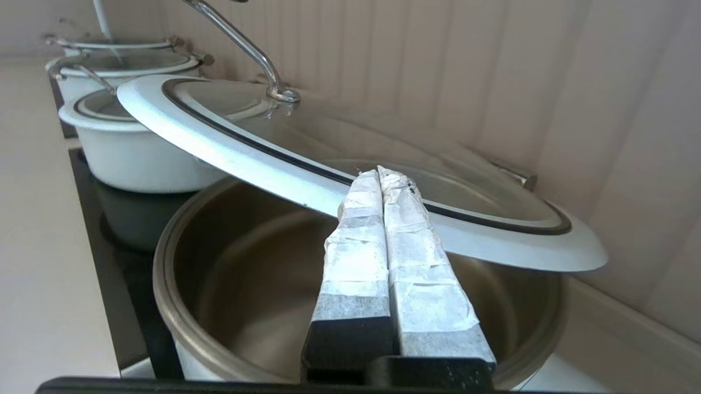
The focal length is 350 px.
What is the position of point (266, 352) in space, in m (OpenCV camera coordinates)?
(-0.077, 0.138, 0.314)

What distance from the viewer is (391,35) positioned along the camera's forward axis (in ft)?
1.657

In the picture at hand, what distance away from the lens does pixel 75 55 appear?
922mm

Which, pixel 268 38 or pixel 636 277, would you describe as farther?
pixel 268 38

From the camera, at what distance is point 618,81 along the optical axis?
31.0 cm

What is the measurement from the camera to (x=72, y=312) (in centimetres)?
34.6

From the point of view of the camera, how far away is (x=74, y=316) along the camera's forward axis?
1.122 feet

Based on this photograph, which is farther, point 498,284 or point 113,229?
point 113,229

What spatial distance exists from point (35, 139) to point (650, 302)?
1034 mm

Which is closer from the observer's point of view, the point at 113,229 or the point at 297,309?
the point at 297,309

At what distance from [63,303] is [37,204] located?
10.31 inches

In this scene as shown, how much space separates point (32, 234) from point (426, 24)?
1.919ft

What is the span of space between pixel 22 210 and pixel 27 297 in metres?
0.221

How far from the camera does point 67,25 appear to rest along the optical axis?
1.311m

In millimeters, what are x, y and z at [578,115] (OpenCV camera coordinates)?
(223, -82, 344)

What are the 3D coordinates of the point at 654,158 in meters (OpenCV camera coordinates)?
(0.264, -0.035, 0.304)

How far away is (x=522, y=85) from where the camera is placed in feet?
1.247

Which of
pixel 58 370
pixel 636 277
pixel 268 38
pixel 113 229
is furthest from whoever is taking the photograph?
pixel 268 38

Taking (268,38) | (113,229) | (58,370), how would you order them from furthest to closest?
(268,38) > (113,229) > (58,370)

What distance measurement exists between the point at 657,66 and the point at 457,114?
0.206 meters

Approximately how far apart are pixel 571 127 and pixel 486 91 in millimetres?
104

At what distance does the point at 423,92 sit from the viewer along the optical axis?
491 millimetres

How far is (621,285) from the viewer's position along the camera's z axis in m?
0.351
